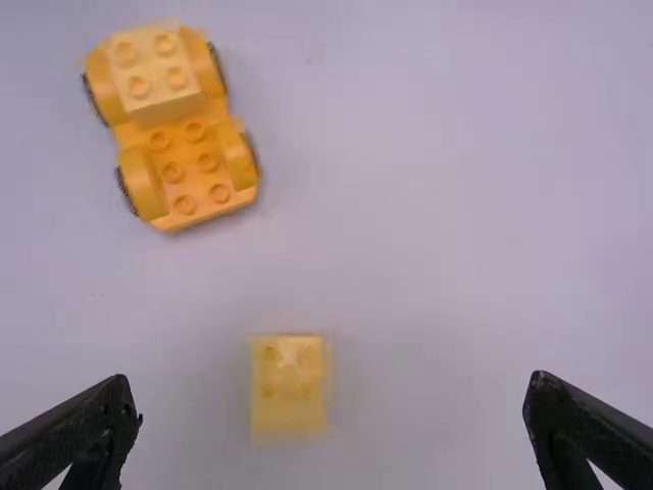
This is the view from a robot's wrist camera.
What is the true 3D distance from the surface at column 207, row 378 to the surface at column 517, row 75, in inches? 10.1 in
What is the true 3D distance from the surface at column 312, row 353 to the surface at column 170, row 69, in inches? 5.4 in
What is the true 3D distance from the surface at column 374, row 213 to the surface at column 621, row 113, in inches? 7.5 in
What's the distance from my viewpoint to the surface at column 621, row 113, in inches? 10.4 in
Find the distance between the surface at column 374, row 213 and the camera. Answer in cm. 22.0 cm
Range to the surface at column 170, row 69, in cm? 17.0 cm
